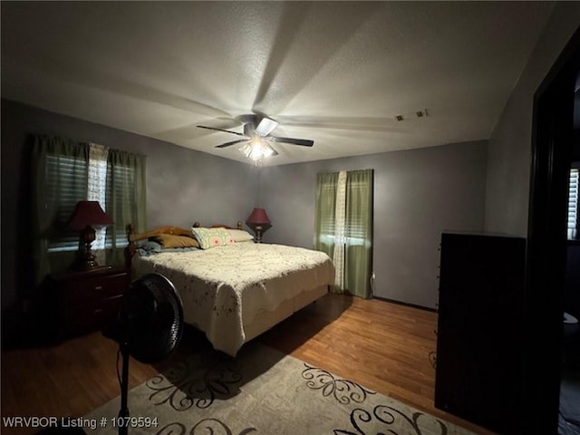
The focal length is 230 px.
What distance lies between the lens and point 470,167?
9.74ft

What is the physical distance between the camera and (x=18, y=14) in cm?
120

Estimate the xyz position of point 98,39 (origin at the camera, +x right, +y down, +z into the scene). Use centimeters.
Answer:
(-114, -106, 137)

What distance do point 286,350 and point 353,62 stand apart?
2453 millimetres

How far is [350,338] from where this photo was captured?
247cm

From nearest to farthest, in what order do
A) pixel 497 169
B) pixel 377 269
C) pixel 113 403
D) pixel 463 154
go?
pixel 113 403, pixel 497 169, pixel 463 154, pixel 377 269

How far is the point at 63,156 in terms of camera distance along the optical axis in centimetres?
248

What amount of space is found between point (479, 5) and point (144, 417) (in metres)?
2.92

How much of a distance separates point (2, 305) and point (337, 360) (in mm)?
3212

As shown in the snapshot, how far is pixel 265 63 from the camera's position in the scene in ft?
5.02

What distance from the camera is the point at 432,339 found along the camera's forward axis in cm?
248

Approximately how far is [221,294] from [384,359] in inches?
63.3

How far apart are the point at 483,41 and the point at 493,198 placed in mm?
1751

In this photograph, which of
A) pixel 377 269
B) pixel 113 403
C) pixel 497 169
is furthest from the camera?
pixel 377 269

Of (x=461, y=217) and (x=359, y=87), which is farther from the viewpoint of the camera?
(x=461, y=217)

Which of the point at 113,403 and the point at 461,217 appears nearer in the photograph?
the point at 113,403

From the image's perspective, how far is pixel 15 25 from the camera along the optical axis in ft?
4.17

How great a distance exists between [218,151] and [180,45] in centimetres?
254

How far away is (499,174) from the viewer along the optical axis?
218 cm

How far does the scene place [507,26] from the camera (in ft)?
3.89

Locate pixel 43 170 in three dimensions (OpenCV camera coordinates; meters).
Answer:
(-2.52, -0.48, 2.34)

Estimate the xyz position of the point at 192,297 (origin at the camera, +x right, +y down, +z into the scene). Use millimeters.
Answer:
(-870, 716, 2053)

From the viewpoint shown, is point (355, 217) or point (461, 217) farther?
point (355, 217)
